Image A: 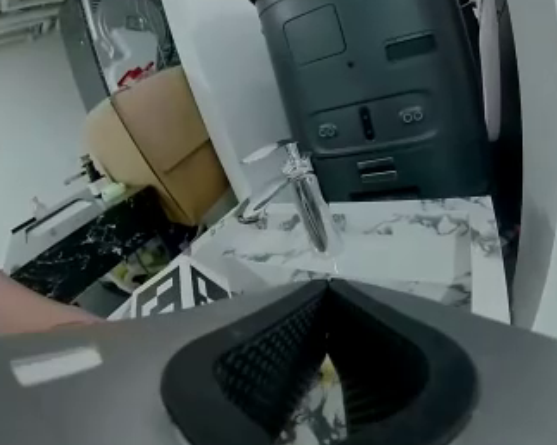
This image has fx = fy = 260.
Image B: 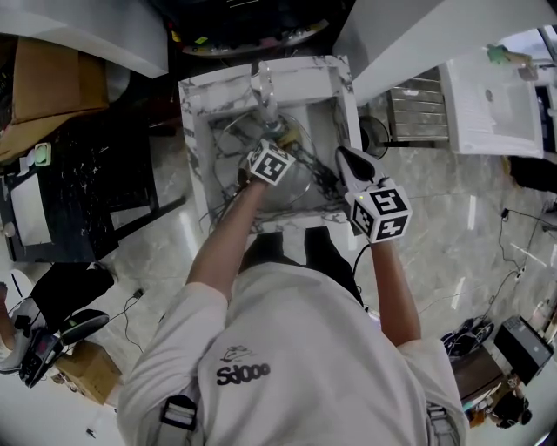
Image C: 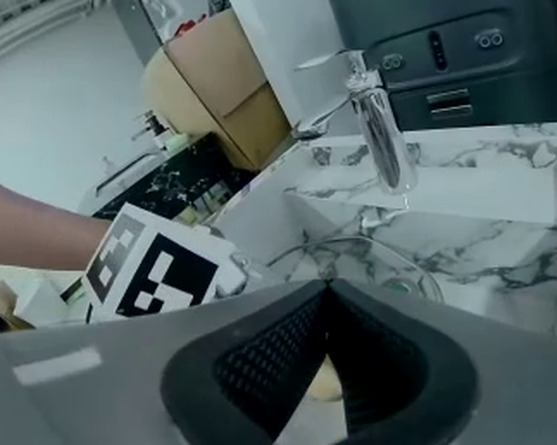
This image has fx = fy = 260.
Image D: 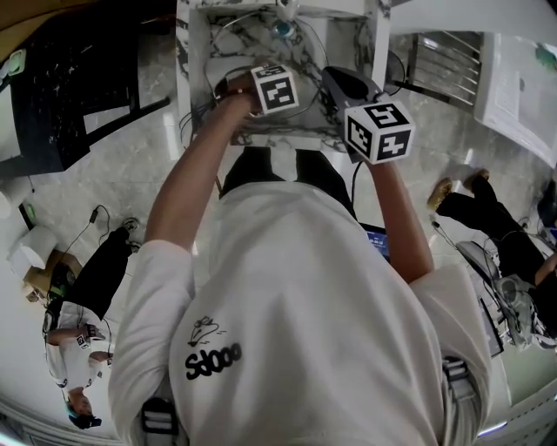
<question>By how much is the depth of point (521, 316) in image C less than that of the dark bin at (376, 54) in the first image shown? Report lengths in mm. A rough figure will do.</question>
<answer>256 millimetres</answer>
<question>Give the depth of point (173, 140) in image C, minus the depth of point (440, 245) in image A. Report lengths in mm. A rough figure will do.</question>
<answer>633 millimetres</answer>
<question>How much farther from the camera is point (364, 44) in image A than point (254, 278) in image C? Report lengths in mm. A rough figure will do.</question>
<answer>262 millimetres</answer>
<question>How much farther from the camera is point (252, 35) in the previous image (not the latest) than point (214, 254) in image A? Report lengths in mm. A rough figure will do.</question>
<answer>174 millimetres</answer>
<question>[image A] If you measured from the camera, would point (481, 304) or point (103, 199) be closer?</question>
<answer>point (481, 304)</answer>
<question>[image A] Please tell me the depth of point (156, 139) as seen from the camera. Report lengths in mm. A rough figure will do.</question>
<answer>724 millimetres</answer>
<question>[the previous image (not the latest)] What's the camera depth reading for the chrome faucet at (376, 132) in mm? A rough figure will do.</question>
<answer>252 millimetres</answer>
